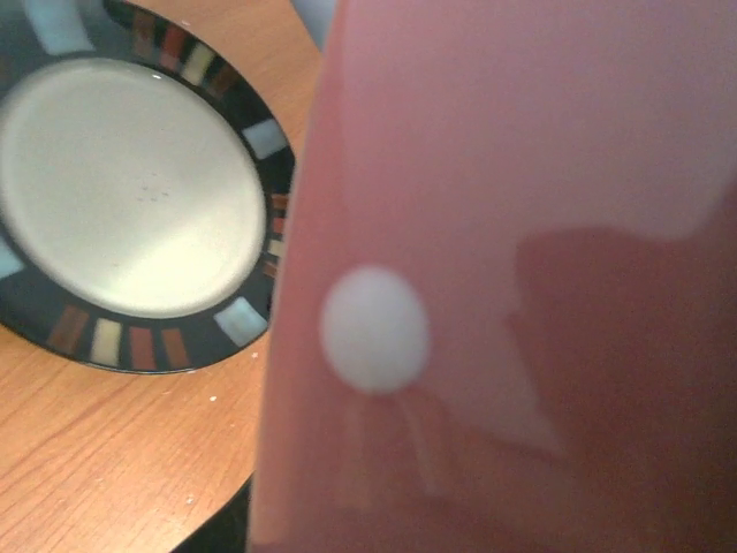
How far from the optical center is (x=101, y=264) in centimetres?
24.4

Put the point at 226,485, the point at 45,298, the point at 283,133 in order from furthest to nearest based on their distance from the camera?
the point at 283,133 > the point at 226,485 > the point at 45,298

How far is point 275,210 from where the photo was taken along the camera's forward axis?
1.088ft

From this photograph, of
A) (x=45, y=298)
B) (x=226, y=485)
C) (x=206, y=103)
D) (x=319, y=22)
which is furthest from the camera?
(x=319, y=22)

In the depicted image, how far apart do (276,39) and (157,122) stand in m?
0.169

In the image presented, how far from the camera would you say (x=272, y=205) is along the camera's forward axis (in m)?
0.332

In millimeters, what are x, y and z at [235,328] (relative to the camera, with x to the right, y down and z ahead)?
(-81, 32, 282)

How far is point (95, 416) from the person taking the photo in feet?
0.777

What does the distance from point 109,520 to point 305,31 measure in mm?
419

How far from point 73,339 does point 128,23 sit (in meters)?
0.192

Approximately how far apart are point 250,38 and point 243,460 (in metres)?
0.329

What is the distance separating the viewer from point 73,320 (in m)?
0.220

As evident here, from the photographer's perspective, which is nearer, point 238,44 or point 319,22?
point 238,44

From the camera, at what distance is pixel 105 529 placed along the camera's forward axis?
23.0 cm

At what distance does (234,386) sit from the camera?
301 mm

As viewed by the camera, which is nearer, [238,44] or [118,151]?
[118,151]

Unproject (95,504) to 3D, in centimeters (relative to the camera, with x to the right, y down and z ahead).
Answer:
(-13.8, 11.6, 22.9)

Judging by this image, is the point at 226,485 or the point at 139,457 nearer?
the point at 139,457

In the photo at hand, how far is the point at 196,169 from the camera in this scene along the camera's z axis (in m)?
0.298

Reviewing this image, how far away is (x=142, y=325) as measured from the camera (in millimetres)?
248

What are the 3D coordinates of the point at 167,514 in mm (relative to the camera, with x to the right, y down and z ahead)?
(-112, 134, 254)

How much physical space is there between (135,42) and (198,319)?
0.576 ft

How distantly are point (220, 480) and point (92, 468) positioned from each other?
76 millimetres
